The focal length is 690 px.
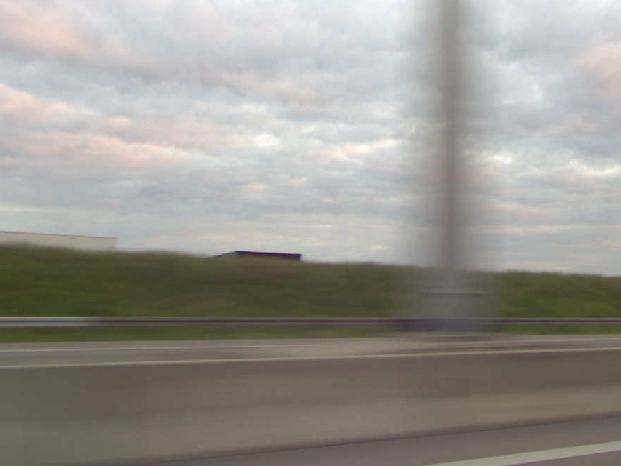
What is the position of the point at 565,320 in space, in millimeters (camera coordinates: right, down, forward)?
(12162, 3963, 31781)

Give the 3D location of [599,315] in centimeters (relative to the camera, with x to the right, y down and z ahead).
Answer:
(1709, 461, 3914)

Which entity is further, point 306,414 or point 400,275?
point 400,275

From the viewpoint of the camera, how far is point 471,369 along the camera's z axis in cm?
753

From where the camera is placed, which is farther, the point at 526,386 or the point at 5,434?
the point at 526,386

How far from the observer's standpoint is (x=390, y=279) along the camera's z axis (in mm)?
36119

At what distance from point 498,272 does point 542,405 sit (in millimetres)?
36963

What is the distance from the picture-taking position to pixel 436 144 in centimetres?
866

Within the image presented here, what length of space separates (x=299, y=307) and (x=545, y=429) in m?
24.1

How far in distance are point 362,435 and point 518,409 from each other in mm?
2078

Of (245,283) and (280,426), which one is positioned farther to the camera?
(245,283)

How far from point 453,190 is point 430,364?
2.41 m

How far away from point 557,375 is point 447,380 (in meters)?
1.64

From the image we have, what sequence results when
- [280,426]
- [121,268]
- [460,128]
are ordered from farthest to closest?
[121,268]
[460,128]
[280,426]

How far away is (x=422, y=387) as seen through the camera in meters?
7.22

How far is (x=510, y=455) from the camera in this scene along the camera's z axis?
637 centimetres

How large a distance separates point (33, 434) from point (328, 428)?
2586 millimetres

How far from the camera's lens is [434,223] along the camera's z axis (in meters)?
8.53

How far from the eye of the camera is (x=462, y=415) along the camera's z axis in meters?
7.23

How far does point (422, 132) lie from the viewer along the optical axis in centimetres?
873

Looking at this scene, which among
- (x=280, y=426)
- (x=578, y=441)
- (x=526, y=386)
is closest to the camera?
(x=280, y=426)

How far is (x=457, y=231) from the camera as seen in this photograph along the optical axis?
862cm

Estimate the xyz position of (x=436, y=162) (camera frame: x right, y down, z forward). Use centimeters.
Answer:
(159, -84, 858)
